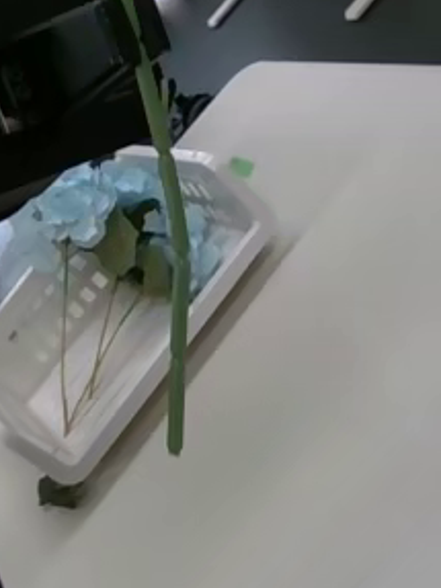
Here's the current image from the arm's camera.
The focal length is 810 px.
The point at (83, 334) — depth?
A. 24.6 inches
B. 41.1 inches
B

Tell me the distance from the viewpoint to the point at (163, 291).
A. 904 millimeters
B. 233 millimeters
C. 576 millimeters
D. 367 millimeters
A

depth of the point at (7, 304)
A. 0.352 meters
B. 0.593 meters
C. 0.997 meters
C

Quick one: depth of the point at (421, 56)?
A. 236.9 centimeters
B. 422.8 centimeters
A

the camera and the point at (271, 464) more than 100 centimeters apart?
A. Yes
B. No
B

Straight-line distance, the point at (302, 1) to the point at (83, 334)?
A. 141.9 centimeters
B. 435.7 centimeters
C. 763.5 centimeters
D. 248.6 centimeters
D

